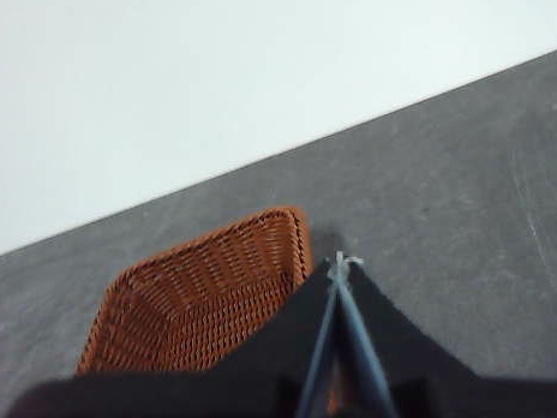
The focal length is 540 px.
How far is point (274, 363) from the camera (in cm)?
8.1
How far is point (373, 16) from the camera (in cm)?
73.4
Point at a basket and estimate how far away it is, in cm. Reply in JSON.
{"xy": [187, 304], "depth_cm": 52.6}
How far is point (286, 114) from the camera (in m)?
0.791
